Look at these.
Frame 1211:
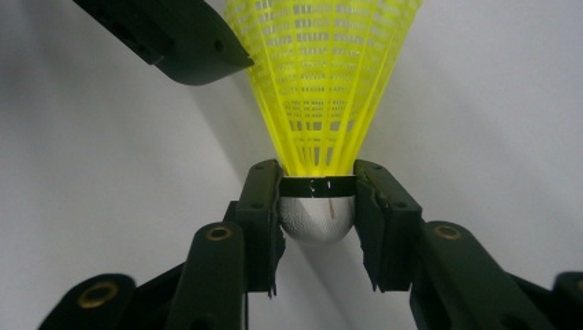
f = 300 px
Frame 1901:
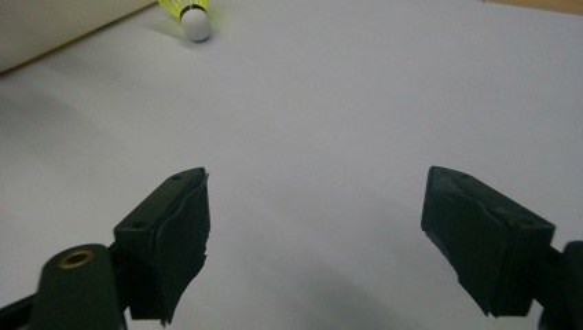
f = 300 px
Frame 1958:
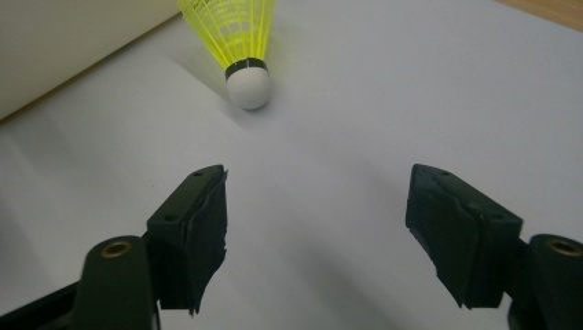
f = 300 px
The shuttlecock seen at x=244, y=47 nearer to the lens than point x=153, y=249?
nope
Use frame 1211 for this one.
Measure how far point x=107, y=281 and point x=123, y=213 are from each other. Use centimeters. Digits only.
9.1
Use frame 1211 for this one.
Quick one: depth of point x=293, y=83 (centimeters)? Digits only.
7.5
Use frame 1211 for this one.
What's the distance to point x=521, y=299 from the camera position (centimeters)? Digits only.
4.8
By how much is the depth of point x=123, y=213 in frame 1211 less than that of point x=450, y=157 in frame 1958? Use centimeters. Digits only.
3.3
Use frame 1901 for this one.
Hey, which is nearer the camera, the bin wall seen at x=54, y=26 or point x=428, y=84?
point x=428, y=84
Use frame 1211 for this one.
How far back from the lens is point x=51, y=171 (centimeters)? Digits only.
14.4
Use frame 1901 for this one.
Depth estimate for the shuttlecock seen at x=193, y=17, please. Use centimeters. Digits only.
27.0
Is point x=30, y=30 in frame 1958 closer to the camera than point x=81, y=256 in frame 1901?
nope
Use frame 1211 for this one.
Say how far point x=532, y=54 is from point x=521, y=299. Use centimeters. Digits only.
14.8
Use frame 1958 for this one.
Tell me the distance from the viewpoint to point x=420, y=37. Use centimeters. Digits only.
21.9
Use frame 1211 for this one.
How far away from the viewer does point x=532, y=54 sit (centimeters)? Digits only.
14.6
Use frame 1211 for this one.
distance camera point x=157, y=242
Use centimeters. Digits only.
13.1
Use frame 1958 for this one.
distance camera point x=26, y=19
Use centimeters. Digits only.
16.8
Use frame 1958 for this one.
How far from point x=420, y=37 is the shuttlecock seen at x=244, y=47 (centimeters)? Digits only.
13.2
